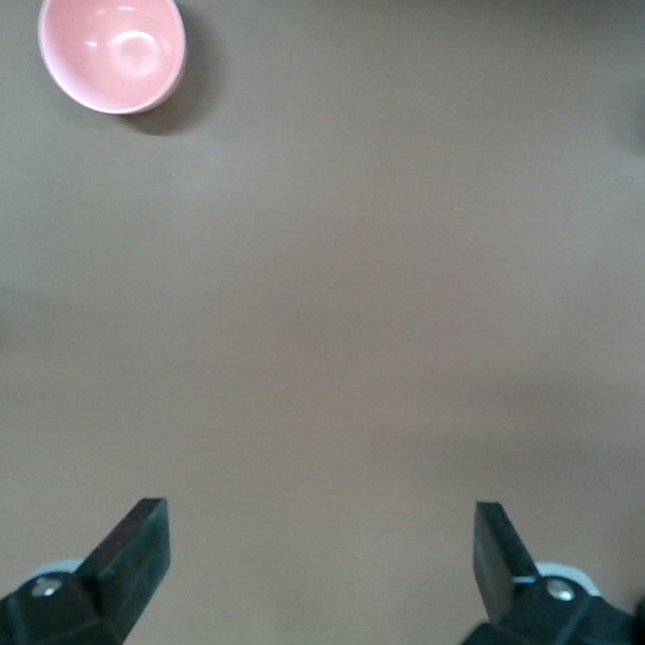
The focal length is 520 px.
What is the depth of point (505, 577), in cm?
11.6
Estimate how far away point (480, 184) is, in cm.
56.5
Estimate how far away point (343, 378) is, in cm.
60.2
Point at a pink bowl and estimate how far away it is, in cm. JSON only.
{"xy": [109, 53], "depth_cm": 53.1}
